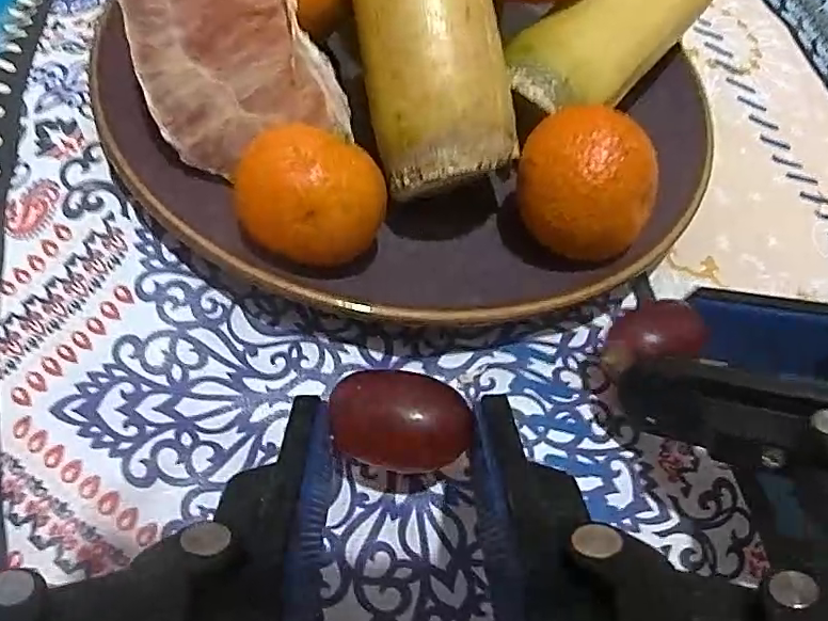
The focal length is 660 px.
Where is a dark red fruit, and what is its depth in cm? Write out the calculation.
Location: (394, 420)
Edge pixels: (395, 470), (406, 372)
Size in pixels = √((406 - 395)² + (470 - 372)²) = 99 px
Real size ≈ 1.9 cm
Distance from the camera = focal length × real size / size in pixels = 660 × 1.9 / 99 = 12.7 cm
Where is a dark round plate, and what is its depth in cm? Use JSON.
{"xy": [454, 261], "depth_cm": 16.0}
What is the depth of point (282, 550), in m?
0.079
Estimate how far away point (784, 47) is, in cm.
27.0
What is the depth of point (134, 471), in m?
0.123
